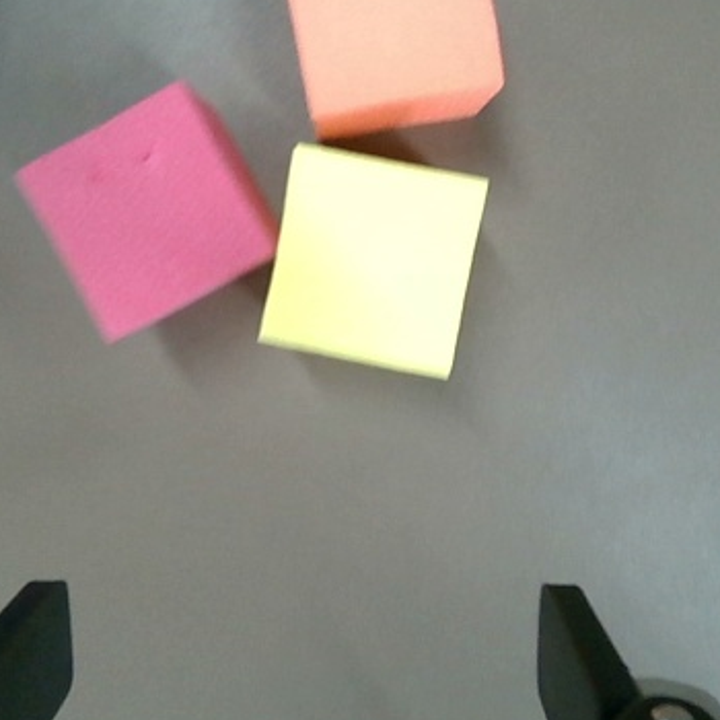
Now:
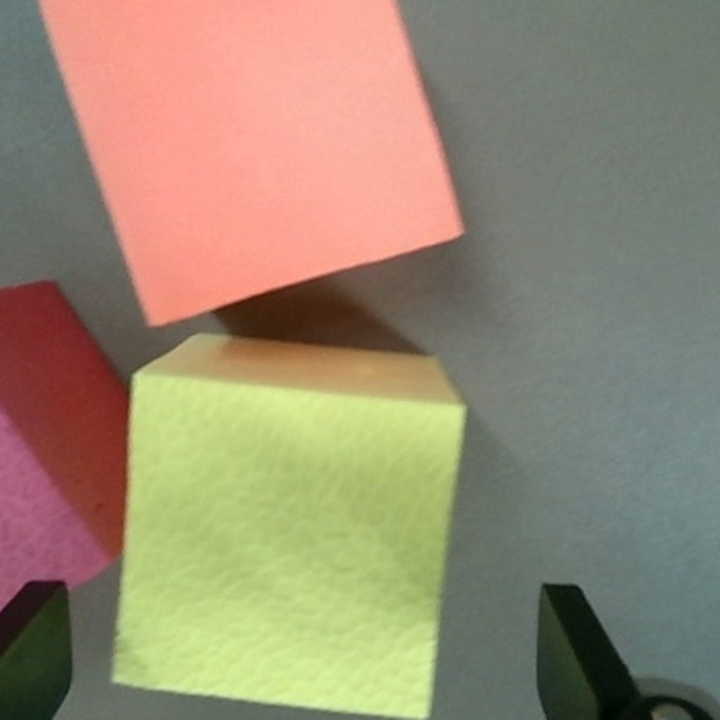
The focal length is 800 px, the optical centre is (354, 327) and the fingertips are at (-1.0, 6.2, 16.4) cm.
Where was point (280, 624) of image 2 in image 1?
[365, 309]
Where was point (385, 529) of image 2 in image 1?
[433, 263]
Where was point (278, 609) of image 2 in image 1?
[365, 299]
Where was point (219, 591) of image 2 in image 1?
[332, 283]
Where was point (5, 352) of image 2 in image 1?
[208, 129]
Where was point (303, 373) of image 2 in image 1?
[397, 164]
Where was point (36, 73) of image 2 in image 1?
out of view
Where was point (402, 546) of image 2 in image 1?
[442, 274]
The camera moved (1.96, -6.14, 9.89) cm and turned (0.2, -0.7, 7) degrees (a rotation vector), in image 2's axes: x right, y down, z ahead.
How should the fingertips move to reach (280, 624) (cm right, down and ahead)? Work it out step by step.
In image 1: (365, 309)
Lens distortion: small
With the camera's turn undone = (365, 309) rotated by (-0.2, 0.7, -7) degrees = (373, 310)
Disparity in y = 310 − 624 = -314 px
Pixels from centre = 310 − 327 = -17 px
Depth = (focal length × move down − pixels from centre × move ahead) / disparity = (800 × (-6.14) − (-17) × 9.89) / (-314) = (-4912 − (-168.13)) / (-314) = -4743.87 / (-314) = 15.1 cm
Right of the camera = (x − centre x) × depth / focal length = (280 − 354) × 15.1 / 800 = -1.4 cm
Down from the camera = (y − centre y) × depth / focal length = (624 − 327) × 15.1 / 800 = 5.6 cm
Offset = (right, down, depth) − fingertips = (-1.4, 5.6, 15.1) − (-1.0, 6.2, 16.4) = (-0.4, -0.6, -1.3) cm
Between the fingers? yes
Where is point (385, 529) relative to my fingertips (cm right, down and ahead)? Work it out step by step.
In image 1: (433, 263)
Lens distortion: small
With the camera's turn undone = (433, 263) rotated by (-0.2, 0.7, -7) degrees = (435, 256)
Disparity in y = 256 − 529 = -273 px
Pixels from centre = 256 − 327 = -71 px
Depth = (focal length × move down − pixels from centre × move ahead) / disparity = (800 × (-6.14) − (-71) × 9.89) / (-273) = (-4912 − (-702.19)) / (-273) = -4209.81 / (-273) = 15.4 cm
Right of the camera = (x − centre x) × depth / focal length = (385 − 354) × 15.4 / 800 = 0.6 cm
Down from the camera = (y − centre y) × depth / focal length = (529 − 327) × 15.4 / 800 = 3.9 cm
Offset = (right, down, depth) − fingertips = (0.6, 3.9, 15.4) − (-1.0, 6.2, 16.4) = (1.6, -2.3, -1.0) cm
Between the fingers? no
